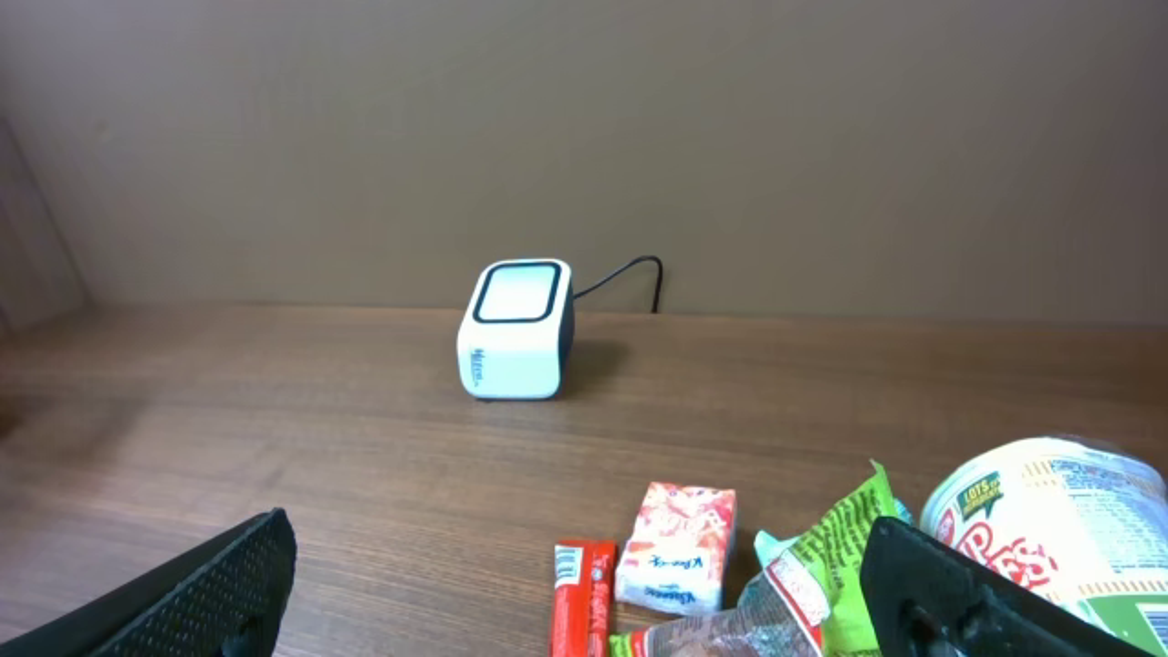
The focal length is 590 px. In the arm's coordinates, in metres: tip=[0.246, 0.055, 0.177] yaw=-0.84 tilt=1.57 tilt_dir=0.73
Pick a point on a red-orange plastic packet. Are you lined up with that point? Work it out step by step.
Red-orange plastic packet: at (586, 557)
Spot straight below the gripper: below the picture
Gap right in the picture ≈ -0.013 m
Gap up in the picture ≈ 0.173 m
Picture right, in the arm's axes = (cos(yaw), sin(yaw)) = (cos(-0.84), sin(-0.84)) = (0.667, -0.745)
Picture up, in the arm's axes = (-sin(yaw), cos(yaw)) = (0.745, 0.667)
Move = gap right · picture right + gap up · picture up = -0.013 · (0.667, -0.745) + 0.173 · (0.745, 0.667) = (0.120, 0.125) m
Goal = tip + move = (0.246, 0.055) + (0.120, 0.125) = (0.366, 0.180) m
Length of the move = √(0.120² + 0.125²) = 0.173 m
Lined up (within 0.02 m)? 0.173 ≥ 0.02, so no
